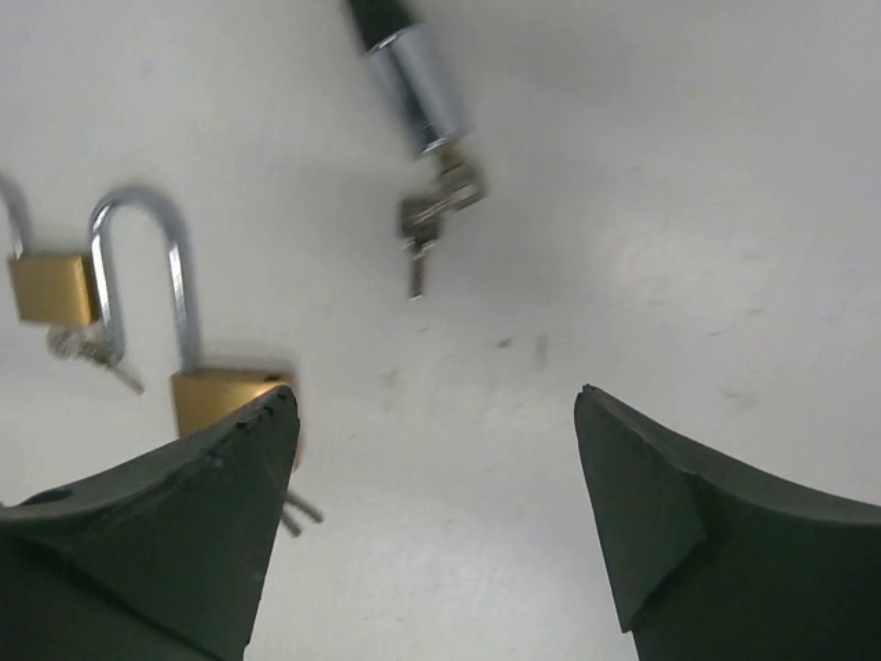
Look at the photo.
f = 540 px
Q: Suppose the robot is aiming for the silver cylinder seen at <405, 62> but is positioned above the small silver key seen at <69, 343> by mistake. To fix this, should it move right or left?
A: right
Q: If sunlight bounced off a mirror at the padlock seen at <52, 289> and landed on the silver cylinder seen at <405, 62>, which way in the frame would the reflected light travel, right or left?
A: right
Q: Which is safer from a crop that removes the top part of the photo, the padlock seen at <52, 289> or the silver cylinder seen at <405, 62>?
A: the padlock
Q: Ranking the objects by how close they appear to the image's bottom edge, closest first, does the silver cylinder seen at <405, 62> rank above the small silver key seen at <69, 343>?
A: no
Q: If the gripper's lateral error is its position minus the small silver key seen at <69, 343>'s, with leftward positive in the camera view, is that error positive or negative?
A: negative
